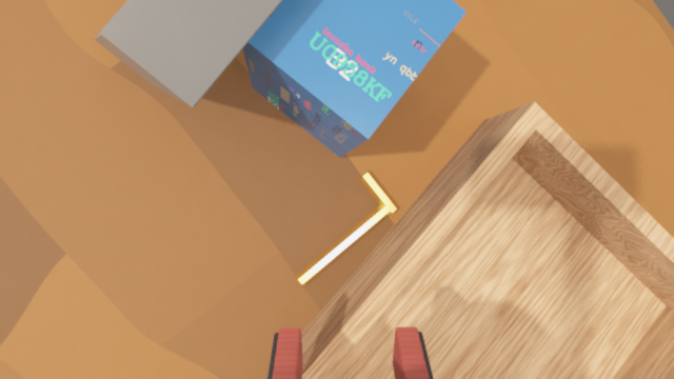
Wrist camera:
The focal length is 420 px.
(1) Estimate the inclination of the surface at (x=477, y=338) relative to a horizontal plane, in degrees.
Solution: 0°
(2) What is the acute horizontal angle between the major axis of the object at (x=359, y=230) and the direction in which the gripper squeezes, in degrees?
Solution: 39°
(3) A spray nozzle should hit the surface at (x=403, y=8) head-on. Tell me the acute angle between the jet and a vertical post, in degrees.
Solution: 0°
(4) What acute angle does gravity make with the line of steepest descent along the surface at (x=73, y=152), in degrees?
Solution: 90°
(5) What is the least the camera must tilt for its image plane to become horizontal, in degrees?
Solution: 8°
